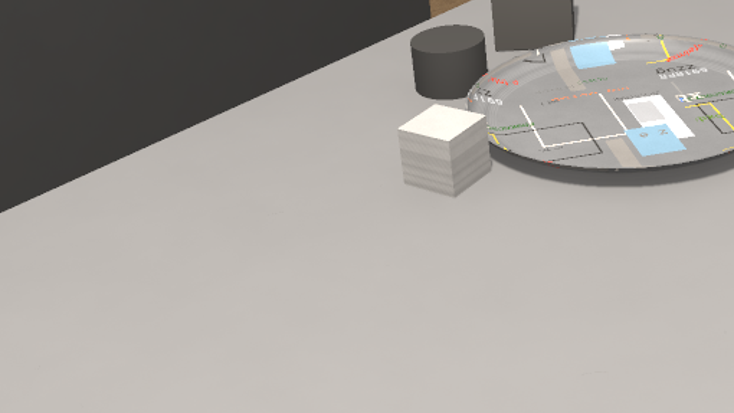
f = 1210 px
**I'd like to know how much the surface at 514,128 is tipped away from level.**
Roughly 0°.

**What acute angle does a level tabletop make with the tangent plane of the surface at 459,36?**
Roughly 0°.

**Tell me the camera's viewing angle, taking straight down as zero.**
Roughly 61°.

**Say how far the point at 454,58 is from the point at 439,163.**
Roughly 11 centimeters.

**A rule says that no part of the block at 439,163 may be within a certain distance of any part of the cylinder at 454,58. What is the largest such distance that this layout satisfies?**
Roughly 7 centimeters.

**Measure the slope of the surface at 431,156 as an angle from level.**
Roughly 90°.

